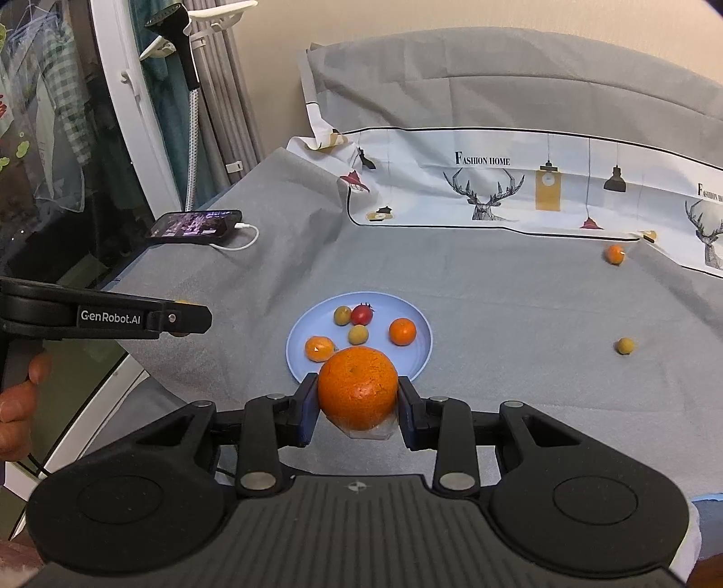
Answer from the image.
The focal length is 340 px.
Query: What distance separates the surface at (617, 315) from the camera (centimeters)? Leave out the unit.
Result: 43.8
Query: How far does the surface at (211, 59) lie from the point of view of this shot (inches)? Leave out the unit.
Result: 28.3
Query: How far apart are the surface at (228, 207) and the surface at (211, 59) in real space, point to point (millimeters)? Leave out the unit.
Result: 614
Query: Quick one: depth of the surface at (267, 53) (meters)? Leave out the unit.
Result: 0.875
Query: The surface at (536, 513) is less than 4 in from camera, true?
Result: Yes
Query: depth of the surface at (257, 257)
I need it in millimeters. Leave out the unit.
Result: 505
